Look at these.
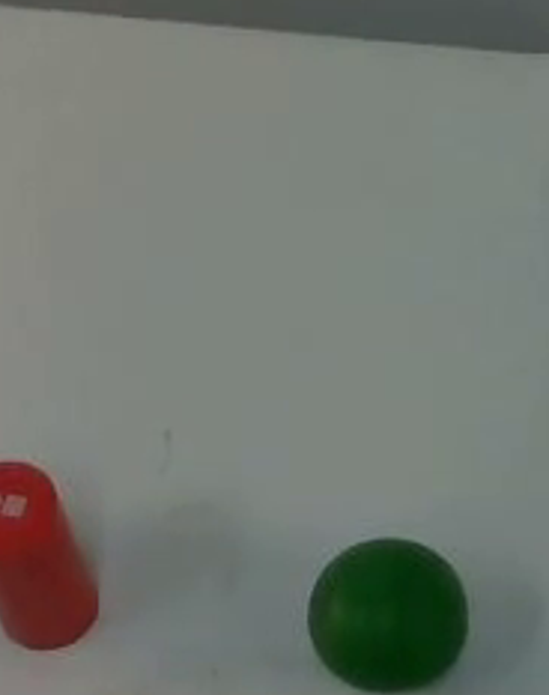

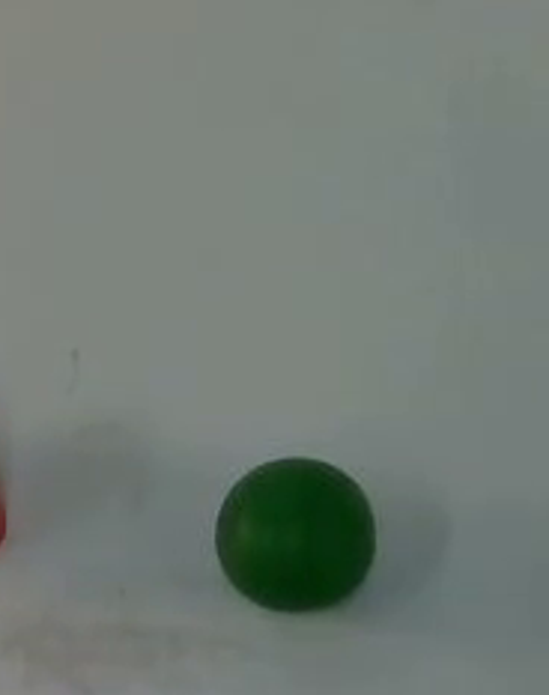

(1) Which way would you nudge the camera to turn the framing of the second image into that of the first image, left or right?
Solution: Left.
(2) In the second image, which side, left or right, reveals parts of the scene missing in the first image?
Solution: Right.
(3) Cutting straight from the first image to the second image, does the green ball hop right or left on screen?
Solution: Left.
